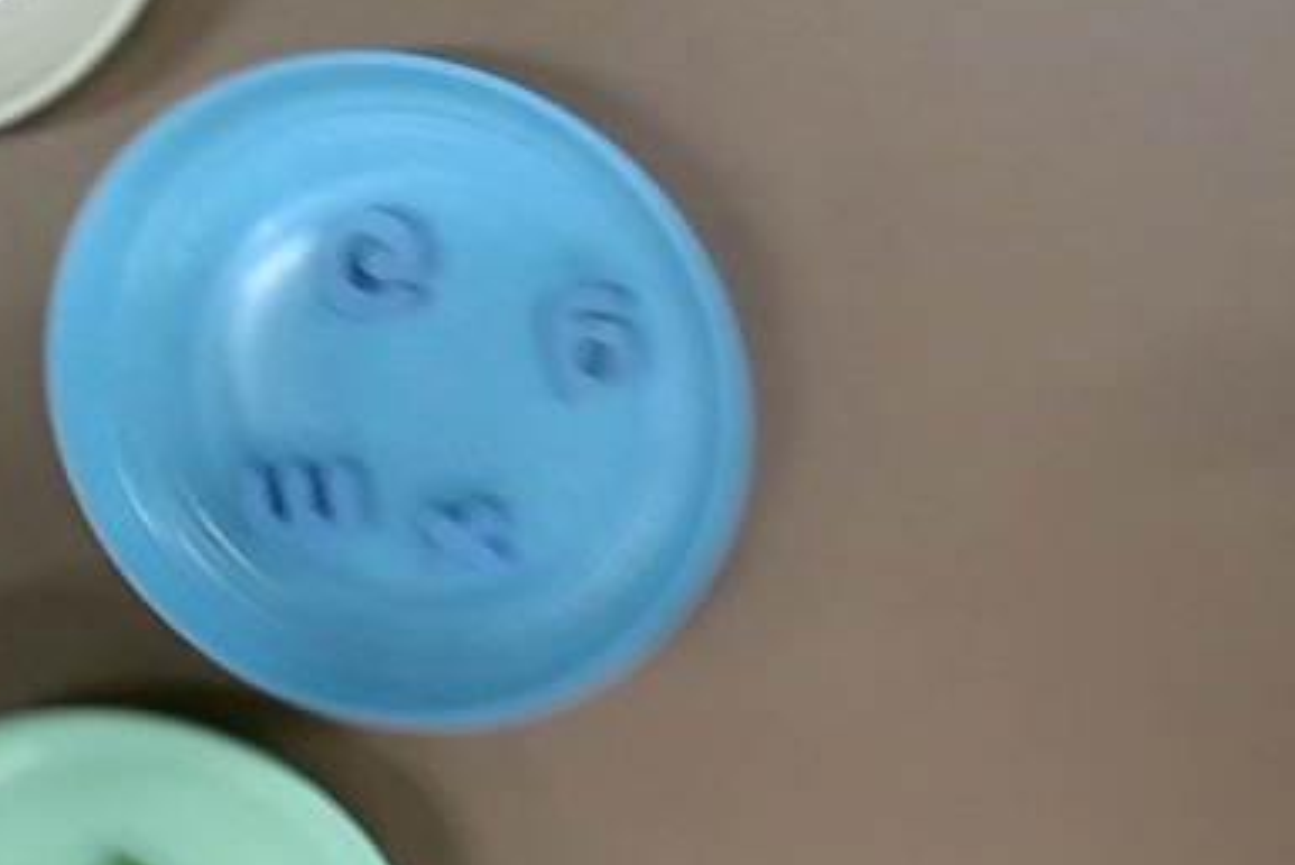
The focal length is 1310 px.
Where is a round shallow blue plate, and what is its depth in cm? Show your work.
Location: (405, 392)
Endpoints: (48, 392), (748, 392)
Size in the image = 748 − 48 = 700 px
Actual size ≈ 19.9 cm
Distance from the camera = focal length × actual size ÷ size in the image = 1310 × 19.9 ÷ 700 = 37.2 cm
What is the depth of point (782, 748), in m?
0.449
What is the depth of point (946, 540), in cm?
42.1
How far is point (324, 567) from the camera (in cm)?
41.0
